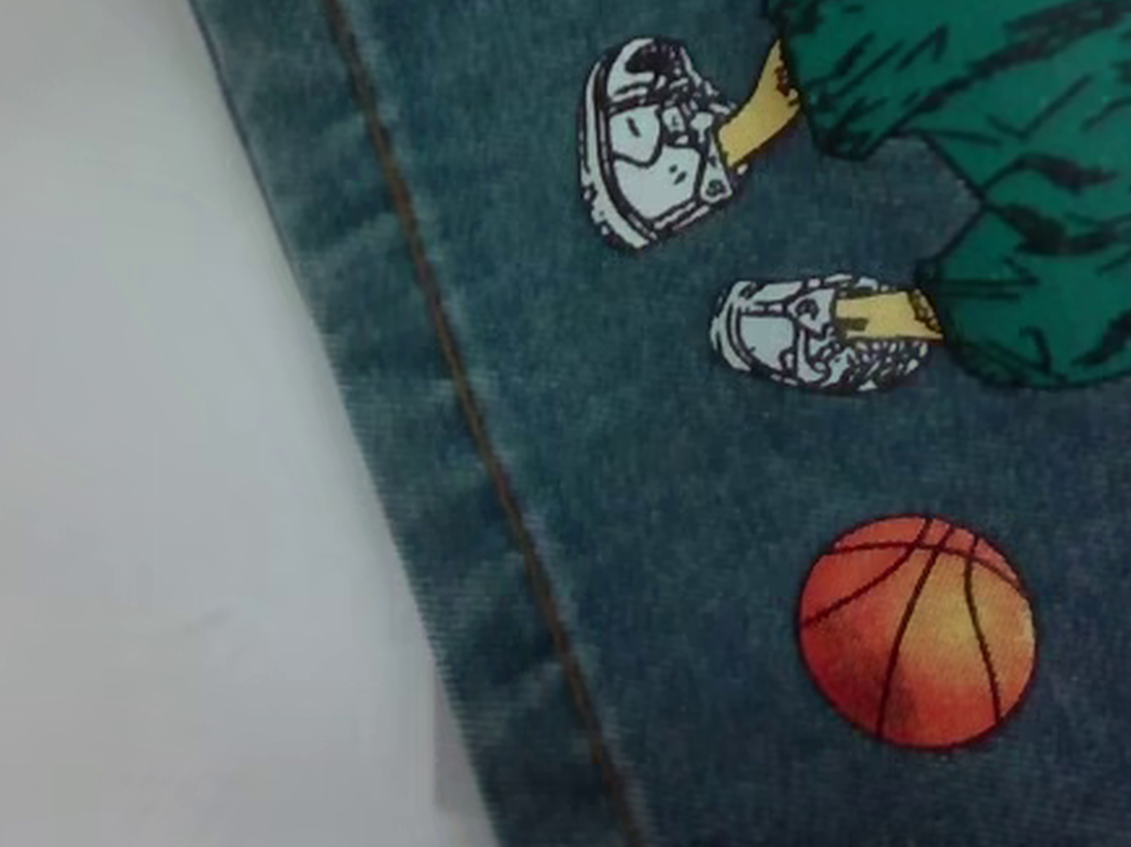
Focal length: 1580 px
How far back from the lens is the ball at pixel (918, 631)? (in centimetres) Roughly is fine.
19 cm
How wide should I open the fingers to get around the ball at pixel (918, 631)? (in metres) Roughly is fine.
0.03 m
